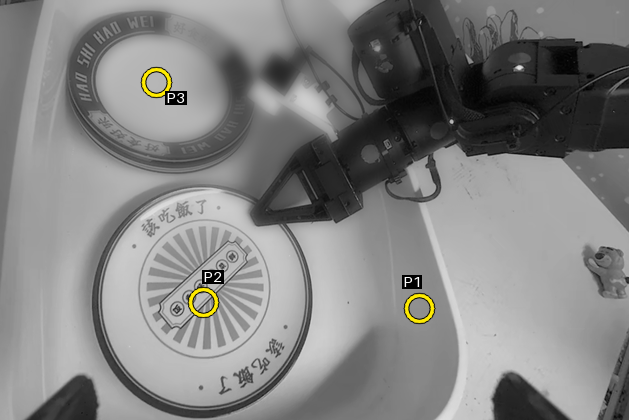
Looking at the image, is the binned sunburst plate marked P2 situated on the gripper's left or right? left
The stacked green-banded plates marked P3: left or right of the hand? left
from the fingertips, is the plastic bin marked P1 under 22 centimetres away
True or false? False
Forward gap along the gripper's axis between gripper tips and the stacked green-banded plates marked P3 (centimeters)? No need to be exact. 35
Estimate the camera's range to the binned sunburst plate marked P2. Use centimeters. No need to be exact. 35
